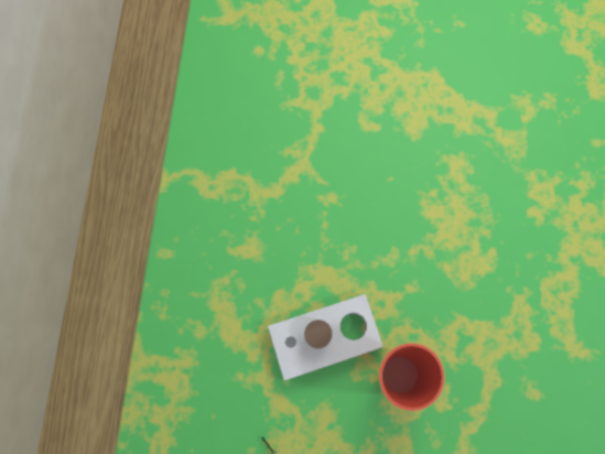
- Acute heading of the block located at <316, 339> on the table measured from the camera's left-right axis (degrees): 17
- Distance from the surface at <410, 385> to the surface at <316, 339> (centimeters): 13
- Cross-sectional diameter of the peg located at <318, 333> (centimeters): 3
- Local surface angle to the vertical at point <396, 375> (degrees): 90
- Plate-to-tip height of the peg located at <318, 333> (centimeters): 2
